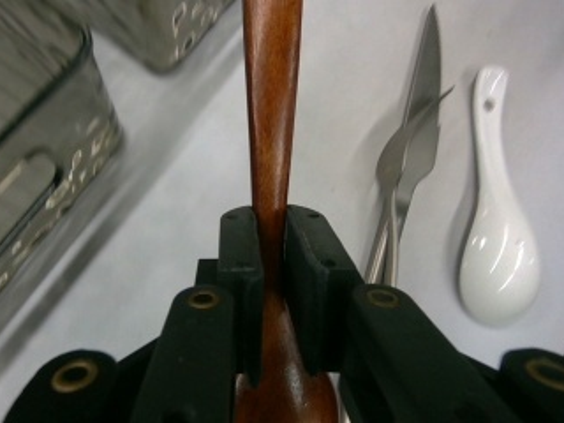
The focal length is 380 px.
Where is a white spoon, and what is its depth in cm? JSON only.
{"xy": [497, 279], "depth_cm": 19.1}
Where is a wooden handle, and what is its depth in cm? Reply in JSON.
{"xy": [293, 397], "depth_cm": 8.9}
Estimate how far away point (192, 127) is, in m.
0.189
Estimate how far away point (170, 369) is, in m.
0.053
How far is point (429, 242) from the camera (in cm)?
19.4
